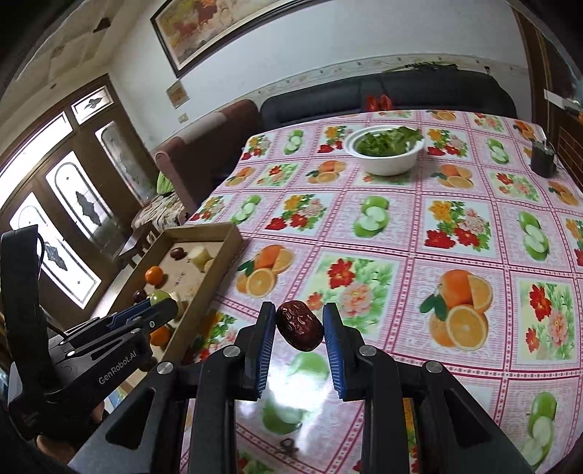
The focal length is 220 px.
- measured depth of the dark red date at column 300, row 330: 0.115 metres.
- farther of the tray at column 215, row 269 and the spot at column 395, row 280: The tray at column 215, row 269.
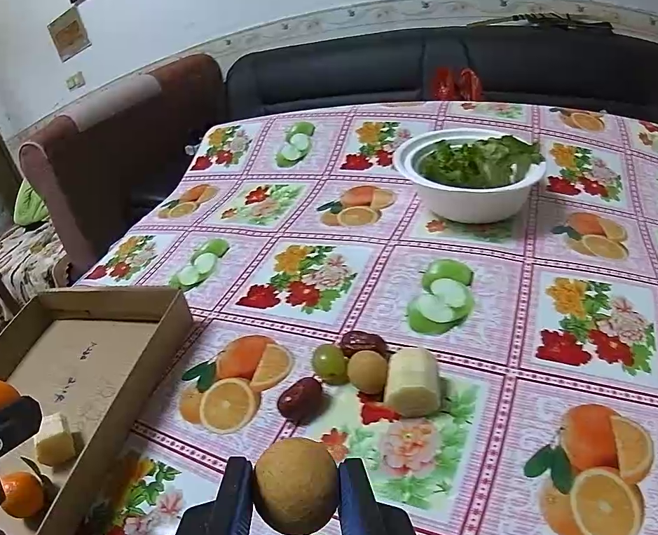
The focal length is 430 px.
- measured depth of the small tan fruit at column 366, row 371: 0.257 metres.
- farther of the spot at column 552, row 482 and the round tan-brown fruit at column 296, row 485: The spot at column 552, row 482.
